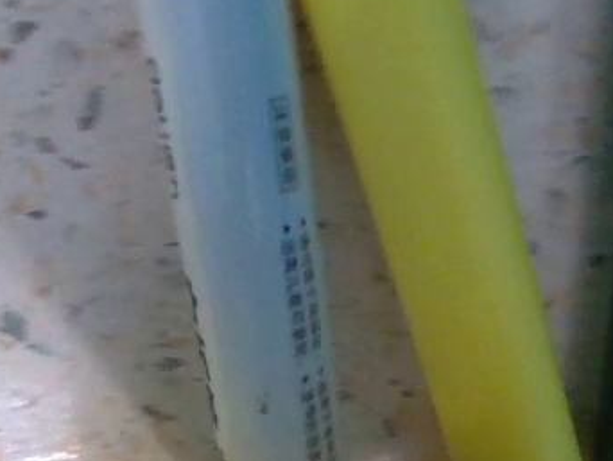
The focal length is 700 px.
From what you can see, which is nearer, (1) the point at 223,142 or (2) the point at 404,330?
(1) the point at 223,142

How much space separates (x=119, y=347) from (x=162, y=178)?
22mm

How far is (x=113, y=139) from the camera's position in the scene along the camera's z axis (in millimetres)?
80

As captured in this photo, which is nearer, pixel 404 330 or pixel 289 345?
pixel 289 345

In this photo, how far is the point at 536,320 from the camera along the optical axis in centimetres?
7.8

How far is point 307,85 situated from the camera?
0.263 feet

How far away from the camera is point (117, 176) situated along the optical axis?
81 millimetres

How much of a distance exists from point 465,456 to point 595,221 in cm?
3.3

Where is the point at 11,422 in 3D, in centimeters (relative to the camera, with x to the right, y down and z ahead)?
(-3.8, 2.5, 8.9)

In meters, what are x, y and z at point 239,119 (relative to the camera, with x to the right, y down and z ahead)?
(-0.006, -0.010, 0.063)

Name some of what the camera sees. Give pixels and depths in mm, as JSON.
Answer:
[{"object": "white pen", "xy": [244, 225], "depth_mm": 65}, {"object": "yellow pen", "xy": [423, 171], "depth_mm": 71}]

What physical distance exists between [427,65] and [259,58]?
1.6cm

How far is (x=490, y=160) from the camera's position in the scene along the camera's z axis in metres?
0.072

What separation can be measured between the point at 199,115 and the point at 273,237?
1.3 centimetres

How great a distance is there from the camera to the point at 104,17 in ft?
0.252

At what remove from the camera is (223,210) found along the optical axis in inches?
2.56

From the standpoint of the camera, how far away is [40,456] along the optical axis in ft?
0.298
